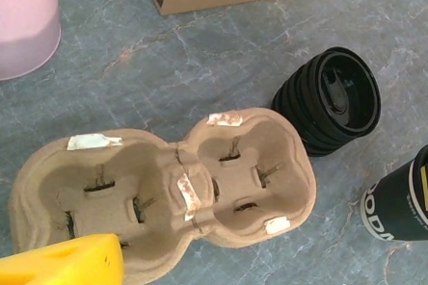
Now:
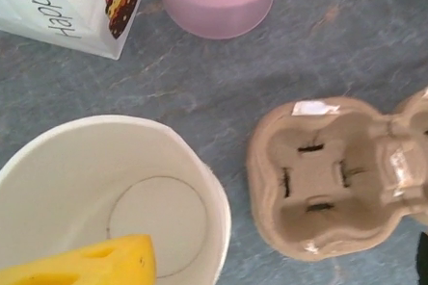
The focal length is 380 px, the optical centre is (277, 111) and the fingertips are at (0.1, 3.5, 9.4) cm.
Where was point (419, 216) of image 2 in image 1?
[210, 236]
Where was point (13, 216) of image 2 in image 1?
out of view
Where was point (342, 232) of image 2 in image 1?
[128, 266]
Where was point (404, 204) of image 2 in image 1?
[194, 227]
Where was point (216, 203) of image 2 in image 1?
out of view
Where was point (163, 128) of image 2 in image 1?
out of view
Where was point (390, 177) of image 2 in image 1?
[178, 202]
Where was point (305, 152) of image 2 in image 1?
[92, 192]
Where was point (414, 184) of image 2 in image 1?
[203, 206]
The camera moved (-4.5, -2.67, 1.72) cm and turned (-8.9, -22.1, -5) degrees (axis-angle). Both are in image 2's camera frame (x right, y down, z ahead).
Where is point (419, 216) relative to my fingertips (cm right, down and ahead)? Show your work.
Same point in image 1: (210, 236)
Lens distortion: small
Without the rotation = (210, 236) rotated by (8.9, 22.1, 5) degrees = (350, 173)
Parallax in x = 350 − 419 = -69 px
Pixels from centre = 350 − 277 = 73 px
Depth = (focal length × move right − pixels from centre × move ahead) ÷ parallax = (380 × (-4.5) − 73 × 1.72) ÷ (-69) = (-1710 − 125.56) ÷ (-69) = -1835.56 ÷ (-69) = 26.6 cm
Right of the camera = (x − centre x) × depth ÷ focal length = (419 − 277) × 26.6 ÷ 380 = 9.9 cm
Down from the camera = (y − centre y) × depth ÷ focal length = (216 − 111) × 26.6 ÷ 380 = 7.3 cm
Offset = (right, down, depth) − fingertips = (9.9, 7.3, 26.6) − (0.1, 3.5, 9.4) = (9.8, 3.8, 17.2) cm
Would closing now pinch that exact spot? no
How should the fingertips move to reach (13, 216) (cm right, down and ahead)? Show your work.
Same point in image 1: out of view, so can't triangulate
Depth ≈ 15.2 cm
Right of the camera = (x − centre x) × depth ÷ focal length = (13 − 277) × 15.2 ÷ 380 = -10.6 cm
Down from the camera = (y − centre y) × depth ÷ focal length = (216 − 111) × 15.2 ÷ 380 = 4.2 cm
Offset = (right, down, depth) − fingertips = (-10.6, 4.2, 15.2) − (0.1, 3.5, 9.4) = (-10.7, 0.7, 5.8) cm
Would closing now pinch that exact spot? no
